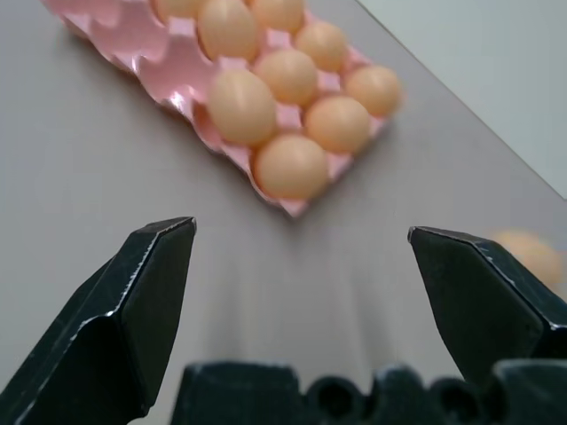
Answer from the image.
How far back from the lens is pixel (162,27), in inches? No need to be exact. Leave out the unit. Answer: 9
How far away from the viewer does pixel (143,31) sit, in inches? No need to be exact. Leave out the unit. Answer: 9
Identify whichever of pixel (473,303) and pixel (362,145) lies farther from the camera. Answer: pixel (362,145)
